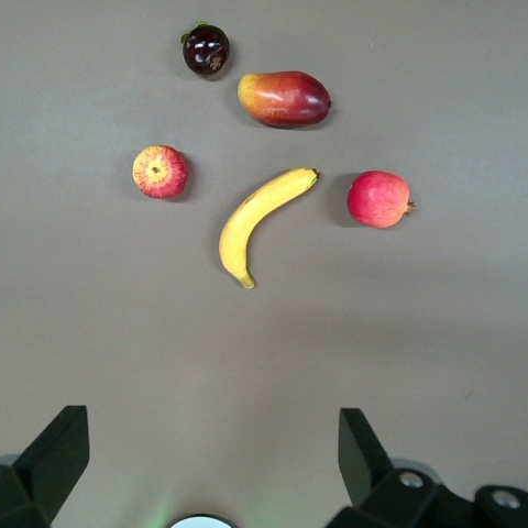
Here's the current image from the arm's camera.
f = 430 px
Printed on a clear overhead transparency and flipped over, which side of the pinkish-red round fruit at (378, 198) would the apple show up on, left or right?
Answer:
right
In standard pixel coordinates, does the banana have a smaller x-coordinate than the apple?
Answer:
no
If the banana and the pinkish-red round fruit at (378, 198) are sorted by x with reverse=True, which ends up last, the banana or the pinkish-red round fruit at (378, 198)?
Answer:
the banana
